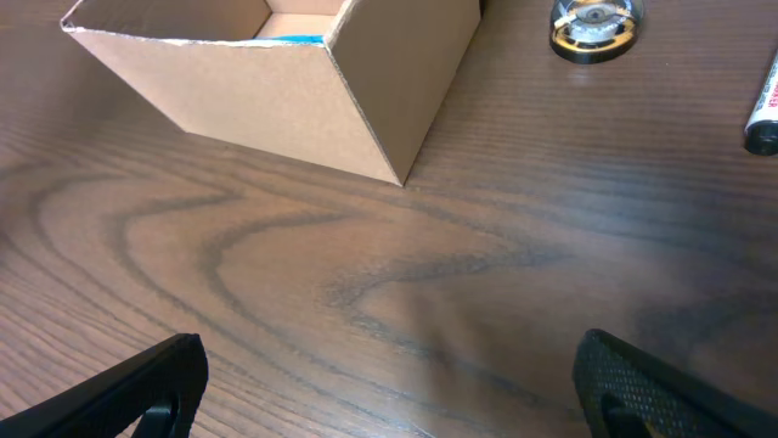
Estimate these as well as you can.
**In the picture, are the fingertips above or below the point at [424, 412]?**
above

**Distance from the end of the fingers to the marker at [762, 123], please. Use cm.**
18.9 centimeters

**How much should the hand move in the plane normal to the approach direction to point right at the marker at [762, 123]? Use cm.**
right 15.8 centimeters / up 3.9 centimeters

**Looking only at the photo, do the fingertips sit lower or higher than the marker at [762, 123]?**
lower

